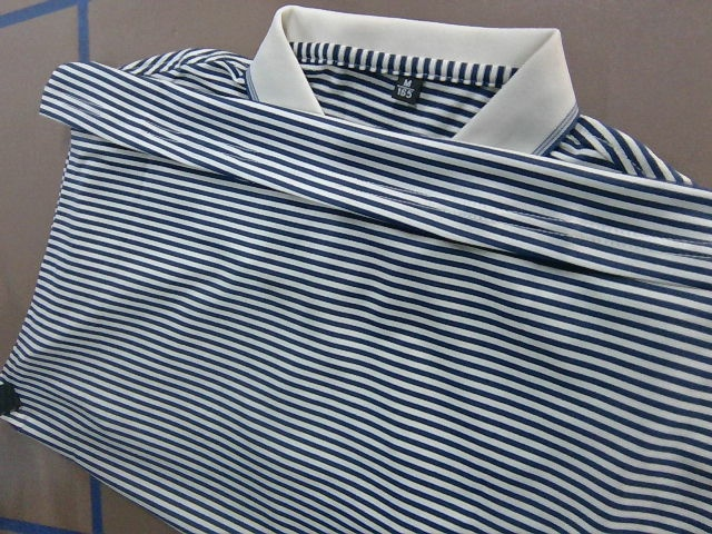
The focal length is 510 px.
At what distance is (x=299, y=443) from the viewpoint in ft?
1.01

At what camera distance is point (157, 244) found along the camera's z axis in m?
0.34

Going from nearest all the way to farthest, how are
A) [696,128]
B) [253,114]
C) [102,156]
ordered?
[696,128] < [253,114] < [102,156]

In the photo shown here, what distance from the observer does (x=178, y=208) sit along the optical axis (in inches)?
13.38

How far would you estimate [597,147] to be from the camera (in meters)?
0.26

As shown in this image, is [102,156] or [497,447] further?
[102,156]

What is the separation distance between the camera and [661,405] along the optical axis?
0.25m

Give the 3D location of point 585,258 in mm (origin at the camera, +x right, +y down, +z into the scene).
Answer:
(113, -3, 254)

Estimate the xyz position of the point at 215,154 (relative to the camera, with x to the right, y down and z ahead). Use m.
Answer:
(-0.090, -0.070, 0.324)

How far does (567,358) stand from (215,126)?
0.25 m

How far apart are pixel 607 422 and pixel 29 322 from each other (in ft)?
1.28

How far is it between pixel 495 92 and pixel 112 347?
30.0 centimetres

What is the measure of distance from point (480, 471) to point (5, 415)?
355 millimetres

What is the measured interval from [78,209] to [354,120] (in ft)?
0.71

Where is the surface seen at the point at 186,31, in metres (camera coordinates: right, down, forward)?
(-0.112, -0.154, 0.338)

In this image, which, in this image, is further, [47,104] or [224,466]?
[47,104]

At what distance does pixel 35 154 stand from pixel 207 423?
242mm

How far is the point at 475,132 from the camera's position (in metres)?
0.27

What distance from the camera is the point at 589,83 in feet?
0.84

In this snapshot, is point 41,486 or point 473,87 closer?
point 473,87

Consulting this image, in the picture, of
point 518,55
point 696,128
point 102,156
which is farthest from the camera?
point 102,156

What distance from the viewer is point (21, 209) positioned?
390mm

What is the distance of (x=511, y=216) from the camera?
265 millimetres
